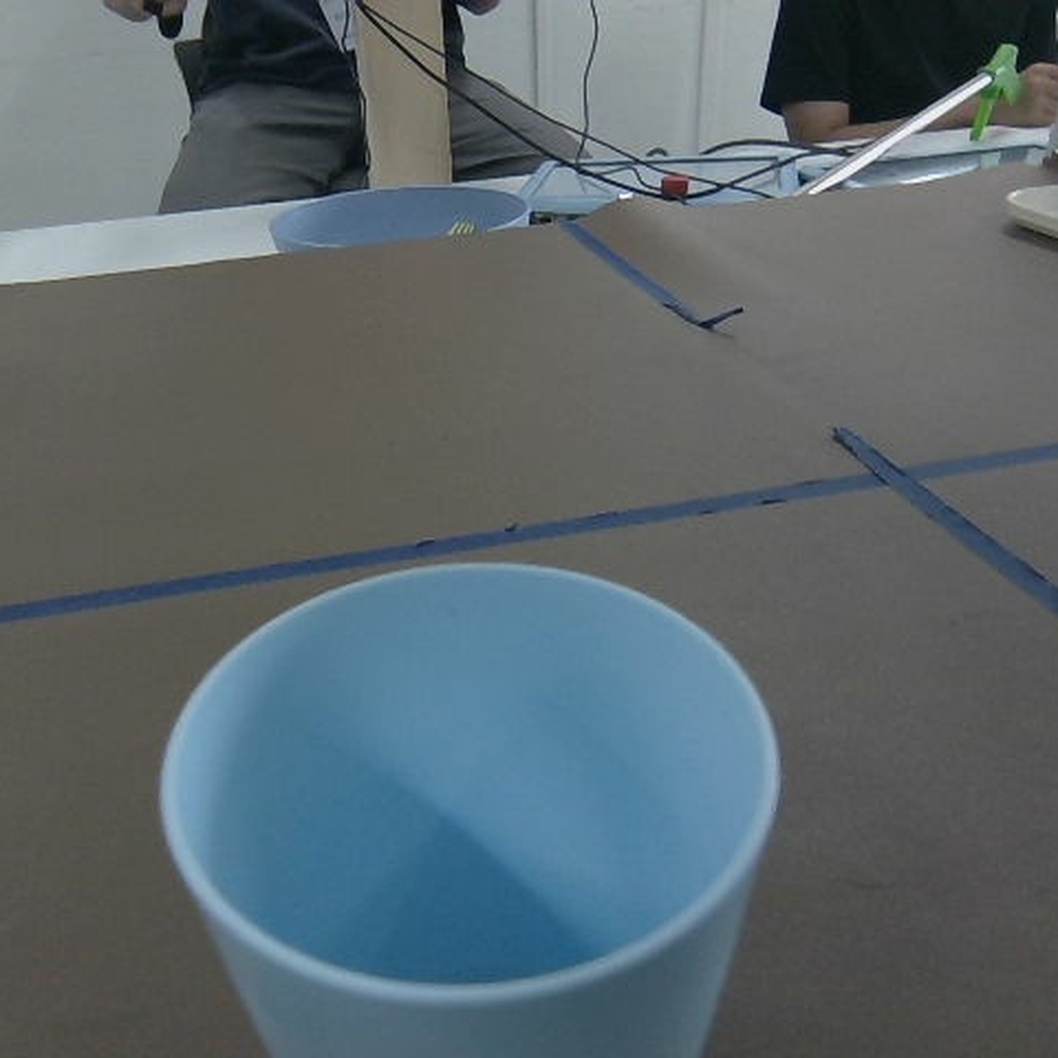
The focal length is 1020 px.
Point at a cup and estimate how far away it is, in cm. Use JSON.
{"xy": [468, 794], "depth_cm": 16.7}
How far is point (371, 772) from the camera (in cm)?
16.3
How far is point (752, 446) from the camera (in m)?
0.382
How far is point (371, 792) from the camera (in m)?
0.163
